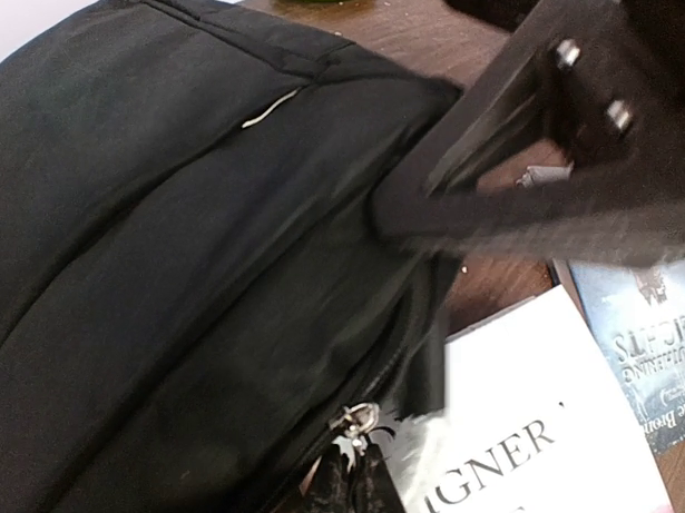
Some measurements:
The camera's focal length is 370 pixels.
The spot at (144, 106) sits 0.181 m from the camera.
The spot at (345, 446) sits 0.088 m from the camera.
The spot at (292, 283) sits 0.116 m from the camera.
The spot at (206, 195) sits 0.144 m from the camera.
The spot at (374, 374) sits 0.099 m from the camera.
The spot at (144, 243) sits 0.131 m from the camera.
